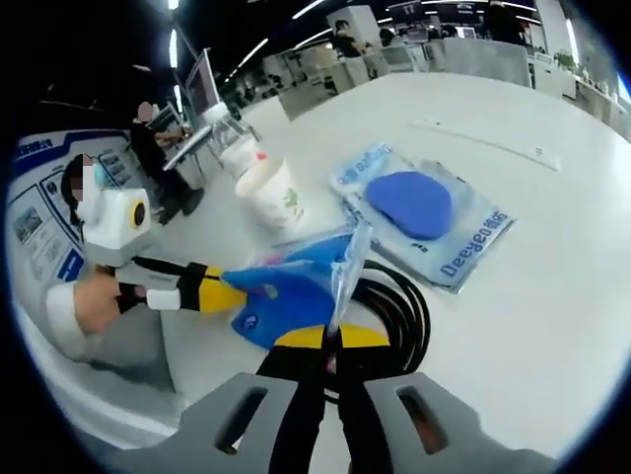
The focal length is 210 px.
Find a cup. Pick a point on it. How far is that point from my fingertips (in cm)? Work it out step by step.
Where the fingertips would meet: at (345, 315), depth ≈ 12.8 cm
Cup: at (266, 187), depth ≈ 19.7 cm
Ahead = object depth − fingertip depth = 19.7 − 12.8 = 6.9 cm
Right of the fingertips ≈ -7.2 cm
Down from the fingertips ≈ -9.8 cm
Straight-line distance = √(ahead² + right² + down²) = √(6.9² + (-7.2)² + (-9.8)²) = 14.0 cm
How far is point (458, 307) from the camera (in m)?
0.133
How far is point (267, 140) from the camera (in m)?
0.606
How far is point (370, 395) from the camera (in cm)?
4.7
